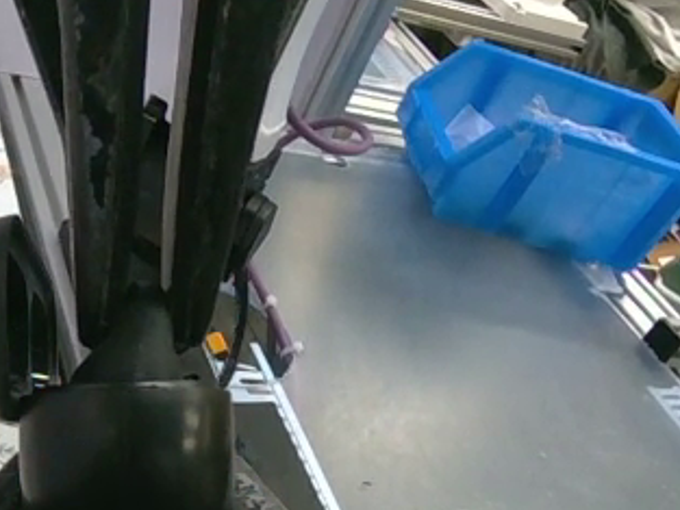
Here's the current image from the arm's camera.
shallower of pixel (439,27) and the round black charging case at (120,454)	the round black charging case at (120,454)
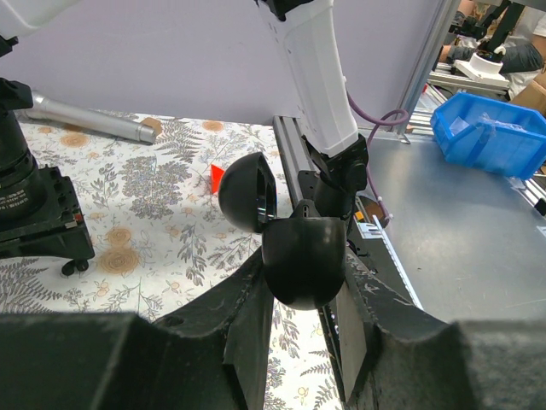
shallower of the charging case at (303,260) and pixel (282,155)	the charging case at (303,260)
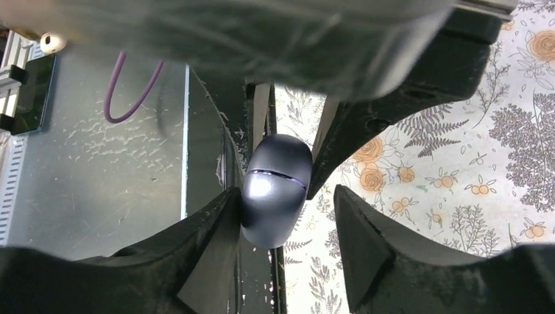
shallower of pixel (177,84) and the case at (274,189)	the case at (274,189)
